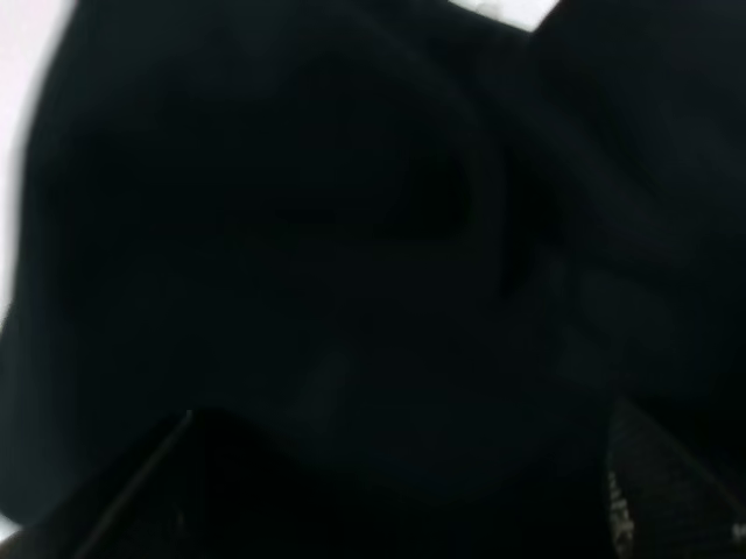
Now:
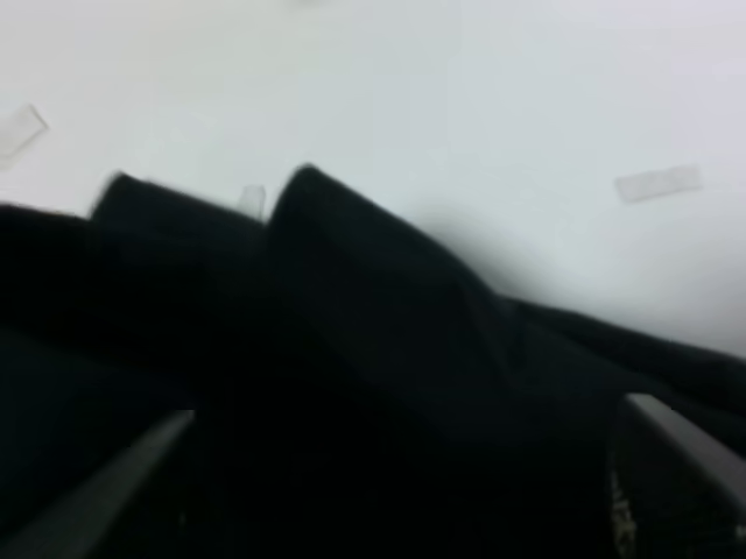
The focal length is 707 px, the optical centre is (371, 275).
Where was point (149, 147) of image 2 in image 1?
out of view
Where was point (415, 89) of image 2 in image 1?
out of view
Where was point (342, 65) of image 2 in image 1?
out of view
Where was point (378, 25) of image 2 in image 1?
out of view
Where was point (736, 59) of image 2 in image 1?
out of view
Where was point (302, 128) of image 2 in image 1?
out of view
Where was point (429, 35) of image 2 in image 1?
out of view
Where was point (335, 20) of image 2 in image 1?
out of view
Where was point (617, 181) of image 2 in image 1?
out of view
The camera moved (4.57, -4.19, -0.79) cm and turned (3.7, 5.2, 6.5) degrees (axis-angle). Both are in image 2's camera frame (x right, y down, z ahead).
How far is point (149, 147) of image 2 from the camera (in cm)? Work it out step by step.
Same point in image 1: out of view, so can't triangulate
Estimated depth ≈ 24.6 cm
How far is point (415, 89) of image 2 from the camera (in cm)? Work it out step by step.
Same point in image 1: out of view, so can't triangulate
Estimated depth ≈ 25.3 cm
